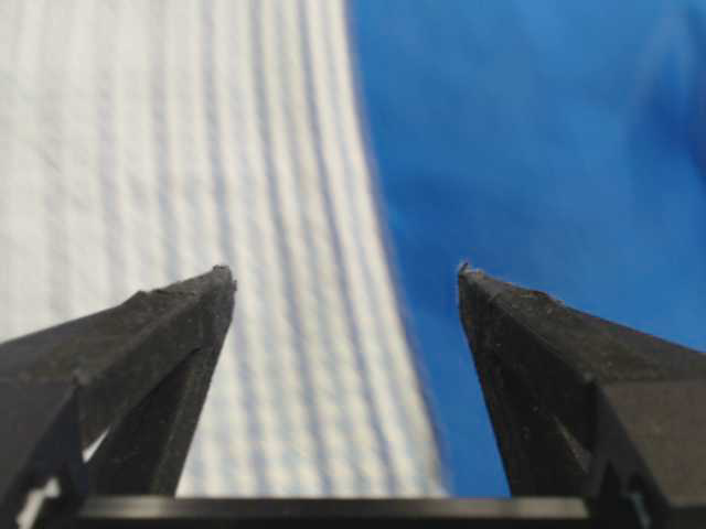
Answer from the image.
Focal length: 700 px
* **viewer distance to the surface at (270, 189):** 0.347 m
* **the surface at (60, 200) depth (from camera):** 0.335 m
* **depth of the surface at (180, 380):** 0.138 m
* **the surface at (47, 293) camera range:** 0.317 m
